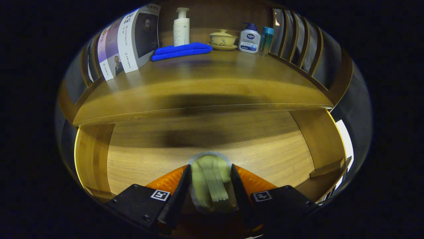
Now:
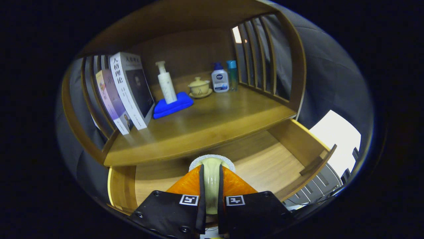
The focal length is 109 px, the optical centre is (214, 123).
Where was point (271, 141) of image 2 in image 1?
[292, 126]
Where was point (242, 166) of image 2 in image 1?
[257, 149]
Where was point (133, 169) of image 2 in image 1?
[109, 129]
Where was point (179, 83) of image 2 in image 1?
[197, 34]
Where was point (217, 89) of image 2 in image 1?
[243, 47]
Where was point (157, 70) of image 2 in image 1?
[175, 16]
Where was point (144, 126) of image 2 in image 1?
[135, 68]
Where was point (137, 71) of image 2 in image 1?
[152, 16]
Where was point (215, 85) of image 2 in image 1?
[242, 43]
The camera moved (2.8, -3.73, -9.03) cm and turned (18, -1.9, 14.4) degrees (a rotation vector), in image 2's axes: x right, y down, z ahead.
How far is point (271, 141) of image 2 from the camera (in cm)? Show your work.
Same point in image 1: (292, 126)
Lens distortion: too large to triangulate
Depth ≈ 29.1 cm
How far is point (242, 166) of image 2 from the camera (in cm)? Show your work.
Same point in image 1: (257, 149)
Lens distortion: too large to triangulate
Depth ≈ 24.1 cm
